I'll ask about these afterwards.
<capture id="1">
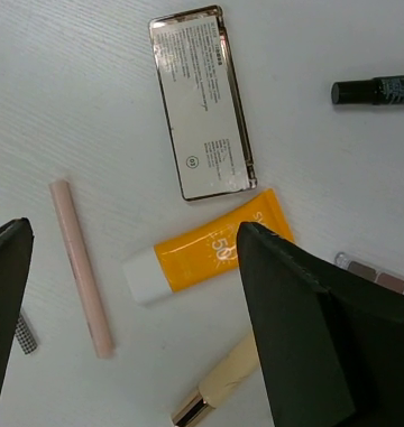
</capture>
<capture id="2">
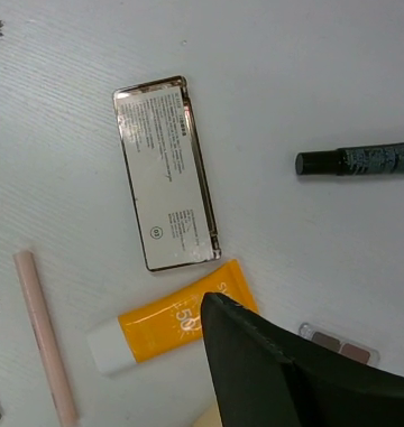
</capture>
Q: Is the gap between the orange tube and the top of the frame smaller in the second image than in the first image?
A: No.
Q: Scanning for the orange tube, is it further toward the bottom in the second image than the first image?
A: Yes.
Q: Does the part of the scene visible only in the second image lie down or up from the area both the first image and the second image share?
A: Up.
